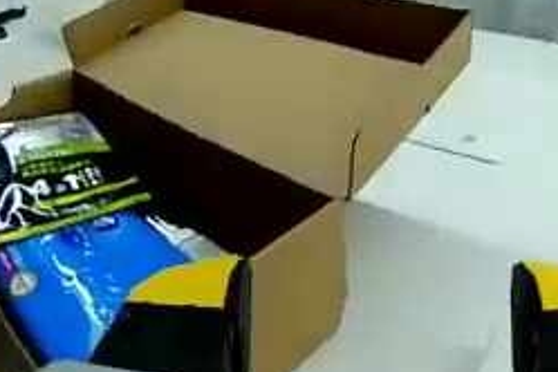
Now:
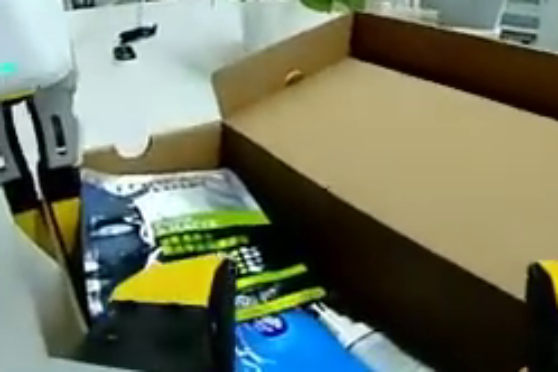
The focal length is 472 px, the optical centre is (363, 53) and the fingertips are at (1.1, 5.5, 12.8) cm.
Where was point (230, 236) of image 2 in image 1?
[77, 160]
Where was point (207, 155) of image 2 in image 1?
[61, 100]
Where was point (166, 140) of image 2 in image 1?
[27, 89]
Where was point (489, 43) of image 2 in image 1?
out of view
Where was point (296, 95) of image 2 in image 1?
[137, 43]
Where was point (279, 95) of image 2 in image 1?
[121, 44]
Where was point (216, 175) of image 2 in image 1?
[68, 117]
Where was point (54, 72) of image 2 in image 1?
out of view
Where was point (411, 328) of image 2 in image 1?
[227, 224]
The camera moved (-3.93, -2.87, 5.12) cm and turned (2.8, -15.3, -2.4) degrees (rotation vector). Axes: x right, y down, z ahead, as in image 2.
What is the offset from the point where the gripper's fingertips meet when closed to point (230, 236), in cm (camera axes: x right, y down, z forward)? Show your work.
Same point in image 1: (77, 160)
Lens distortion: large, but it mostly cancels out here
With the camera's turn undone = (77, 160) rotated by (-2.8, 15.3, 2.4) degrees = (222, 163)
Disparity in y = 163 - 236 = -73 px
Pixels from centre = 163 - 53 = 110 px
Depth = (focal length * move down - pixels from centre * move ahead) / disparity = (472 * (-2.87) - 110 * 5.12) / (-73) = (-1354.64 - 563.2) / (-73) = -1917.84 / (-73) = 26.3 cm
Right of the camera ≈ -8.1 cm
Down from the camera ≈ 11.0 cm
From the fingertips = (right, down, depth) - fingertips = (-8.1, 11.0, 26.3) - (1.1, 5.5, 12.8) = (-9.2, 5.5, 13.5) cm
Between the fingers? no
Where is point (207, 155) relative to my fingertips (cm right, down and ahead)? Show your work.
Same point in image 1: (61, 100)
Lens distortion: large, but it mostly cancels out here
With the camera's turn undone = (61, 100) rotated by (-2.8, 15.3, 2.4) degrees = (213, 108)
Disparity in y = 108 - 155 = -47 px
Pixels from centre = 108 - 53 = 55 px
Depth = (focal length * move down - pixels from centre * move ahead) / disparity = (472 * (-2.87) - 55 * 5.12) / (-47) = (-1354.64 - 281.6) / (-47) = -1636.24 / (-47) = 34.8 cm
Right of the camera ≈ -12.2 cm
Down from the camera ≈ 7.9 cm
From the fingertips = (right, down, depth) - fingertips = (-12.2, 7.9, 34.8) - (1.1, 5.5, 12.8) = (-13.3, 2.4, 22.0) cm
Between the fingers? no
